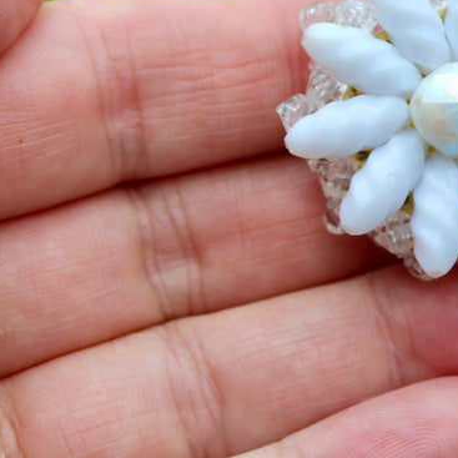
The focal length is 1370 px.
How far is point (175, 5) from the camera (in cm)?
14.2
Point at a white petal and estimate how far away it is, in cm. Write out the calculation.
Position in the image: (347, 126)
Edge pixels: (285, 144), (408, 109)
Size in the image = sqrt((408 - 285)^2 + (144 - 109)^2) = 128 px
Physical size ≈ 1.2 cm
Distance = focal length * physical size / size in the image = 1370 * 1.2 / 128 = 12.8 cm
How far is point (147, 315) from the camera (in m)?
0.138
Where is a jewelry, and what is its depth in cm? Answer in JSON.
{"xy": [452, 114], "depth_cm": 12.8}
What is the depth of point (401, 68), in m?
0.133
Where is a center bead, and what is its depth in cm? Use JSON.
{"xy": [456, 109], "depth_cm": 12.8}
